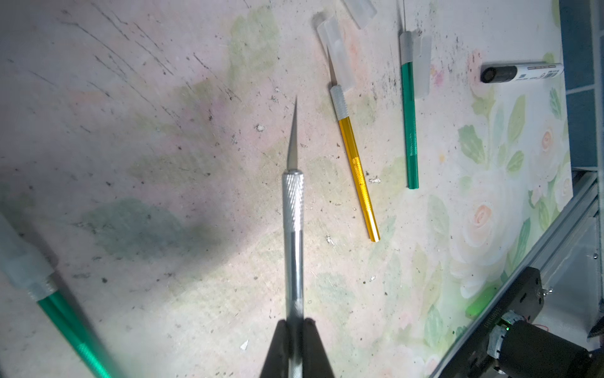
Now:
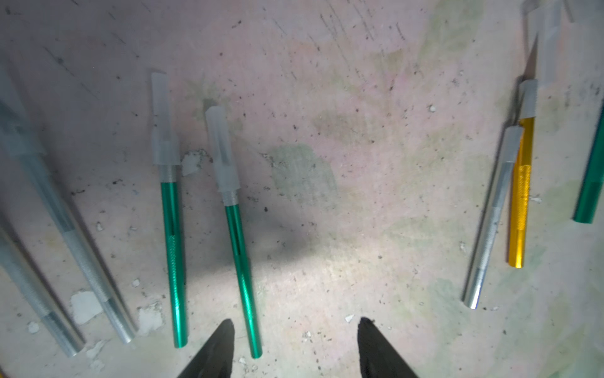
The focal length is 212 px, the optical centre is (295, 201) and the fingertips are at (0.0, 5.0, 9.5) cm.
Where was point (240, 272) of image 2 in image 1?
[93, 361]
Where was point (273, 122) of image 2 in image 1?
[76, 185]
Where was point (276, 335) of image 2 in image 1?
out of view
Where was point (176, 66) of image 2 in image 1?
out of view
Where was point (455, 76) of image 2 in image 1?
[271, 93]
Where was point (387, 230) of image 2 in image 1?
[254, 251]
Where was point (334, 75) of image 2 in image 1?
[138, 119]
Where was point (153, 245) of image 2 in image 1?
out of view
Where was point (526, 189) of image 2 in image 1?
[361, 177]
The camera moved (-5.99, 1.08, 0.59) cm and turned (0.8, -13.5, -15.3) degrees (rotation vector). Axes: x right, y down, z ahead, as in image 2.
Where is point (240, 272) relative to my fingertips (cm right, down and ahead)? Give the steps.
Same point in image 1: (93, 361)
Lens distortion: small
Corrected for the turn = (93, 361) rotated by (-0.8, 13.5, 15.3) degrees = (143, 293)
Parallax in x = 143 - 240 = -97 px
Pixels from centre = 143 - 295 = -152 px
Depth = (focal length · move right - pixels from centre · move ahead) / parallax = (212 · (-5.99) - (-152) · 0.59) / (-97) = (-1269.88 - (-89.68)) / (-97) = -1180.2 / (-97) = 12.2 cm
Right of the camera ≈ -3.1 cm
Down from the camera ≈ 3.8 cm
Offset = (right, down, depth) - fingertips = (-3.1, 3.8, 12.2) - (0.0, 5.0, 9.5) = (-3.1, -1.2, 2.7) cm
Between the fingers? no
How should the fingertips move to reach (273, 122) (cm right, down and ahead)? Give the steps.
Same point in image 1: (76, 185)
Lens distortion: small
Corrected for the turn = (76, 185) rotated by (-0.8, 13.5, 15.3) degrees = (169, 149)
Parallax in x = 169 - 273 = -104 px
Pixels from centre = 169 - 295 = -126 px
Depth = (focal length · move right - pixels from centre · move ahead) / parallax = (212 · (-5.99) - (-126) · 0.59) / (-104) = (-1269.88 - (-74.34)) / (-104) = -1195.54 / (-104) = 11.5 cm
Right of the camera ≈ -1.2 cm
Down from the camera ≈ -4.0 cm
Offset = (right, down, depth) - fingertips = (-1.2, -4.0, 11.5) - (0.0, 5.0, 9.5) = (-1.2, -9.0, 2.0) cm
Between the fingers? no
